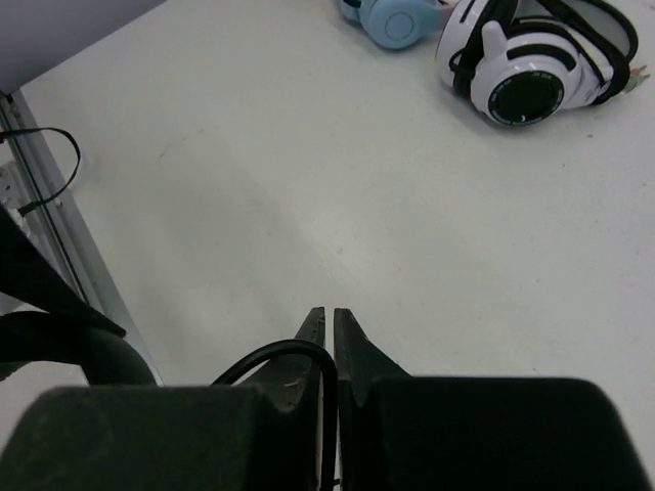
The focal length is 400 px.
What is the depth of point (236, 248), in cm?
41.8
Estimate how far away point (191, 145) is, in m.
0.481
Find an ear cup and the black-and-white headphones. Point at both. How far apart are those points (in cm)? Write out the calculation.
Ear cup: at (392, 20), depth: about 44.7 cm
Black-and-white headphones: at (524, 65), depth: about 35.4 cm
Offset across the image: about 13.9 cm
Depth offset = 44.7 - 35.4 = 9.3 cm
Total distance = sqrt(offset across the image^2 + depth offset^2) = sqrt(13.9^2 + 9.3^2) = 16.7 cm
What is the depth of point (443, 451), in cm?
3.1
